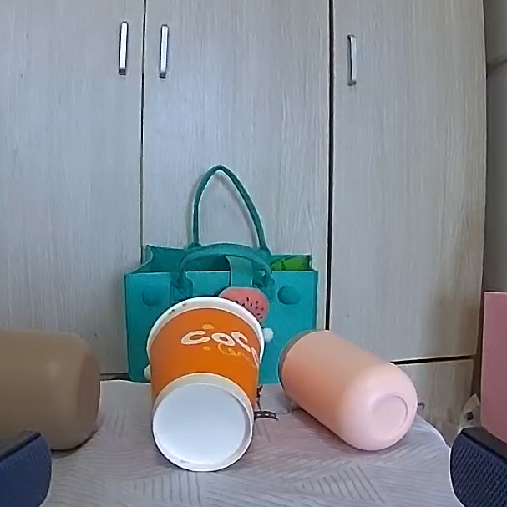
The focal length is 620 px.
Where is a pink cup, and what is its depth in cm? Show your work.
Position in the image: (350, 388)
Edges: (323, 425), (371, 352)
Size in pixels = √((371 - 323)² + (425 - 352)²) = 87 px
Real size ≈ 5.8 cm
Depth = focal length · real size / size in pixels = 620 · 5.8 / 87 = 41.3 cm
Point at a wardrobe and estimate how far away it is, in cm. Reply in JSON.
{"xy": [224, 46], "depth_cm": 107.0}
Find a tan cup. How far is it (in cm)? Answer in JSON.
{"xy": [8, 383], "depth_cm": 35.3}
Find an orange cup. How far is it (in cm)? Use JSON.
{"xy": [205, 386], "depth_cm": 34.9}
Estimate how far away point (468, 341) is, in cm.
126.7
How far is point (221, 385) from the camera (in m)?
0.352
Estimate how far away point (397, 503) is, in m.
0.323
